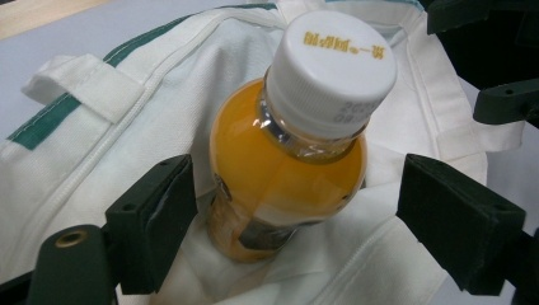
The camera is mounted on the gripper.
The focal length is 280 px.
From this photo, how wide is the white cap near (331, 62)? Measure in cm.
2.7
